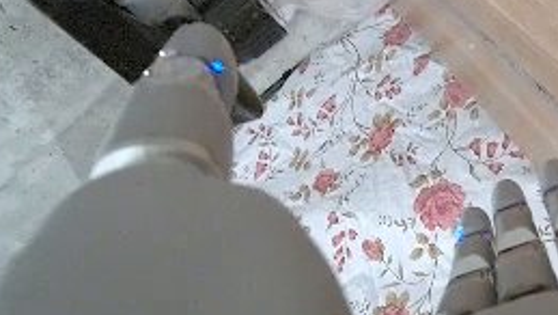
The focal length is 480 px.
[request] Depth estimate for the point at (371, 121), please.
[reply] Around 88.4 cm.
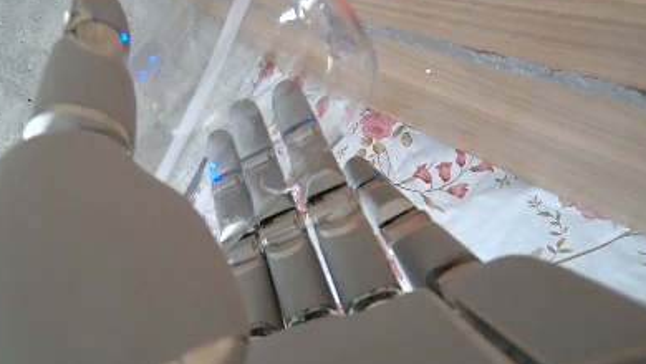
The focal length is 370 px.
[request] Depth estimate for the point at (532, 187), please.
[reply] Around 50.7 cm.
